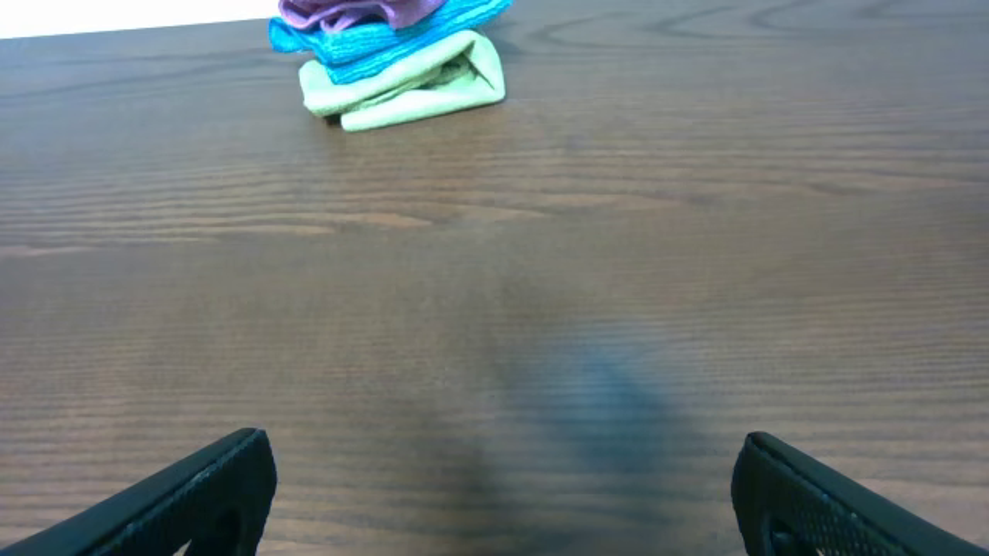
Q1. The green terry cloth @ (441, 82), left of the hand or right of it?
A1. The green terry cloth? left.

Q2. if the hand moves 20 cm straight ahead, does it still fall short of the green terry cloth
A2. yes

